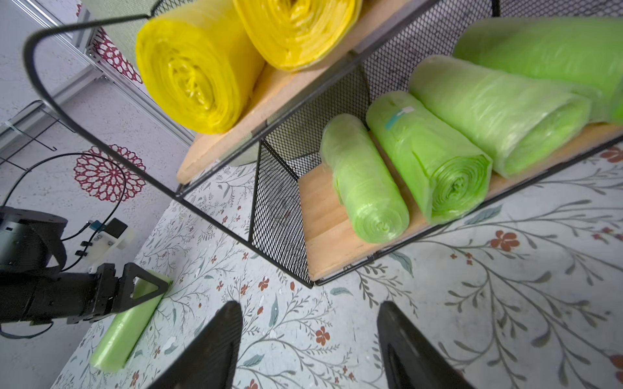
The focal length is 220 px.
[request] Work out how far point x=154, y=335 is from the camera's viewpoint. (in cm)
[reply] 35.5
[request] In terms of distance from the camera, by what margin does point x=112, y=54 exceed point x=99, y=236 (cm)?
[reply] 29.7
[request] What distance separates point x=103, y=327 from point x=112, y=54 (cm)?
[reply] 70.3
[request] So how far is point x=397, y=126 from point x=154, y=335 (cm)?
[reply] 45.9
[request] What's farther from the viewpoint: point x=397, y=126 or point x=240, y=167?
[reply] point x=240, y=167
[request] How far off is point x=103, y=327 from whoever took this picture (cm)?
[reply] 48.7
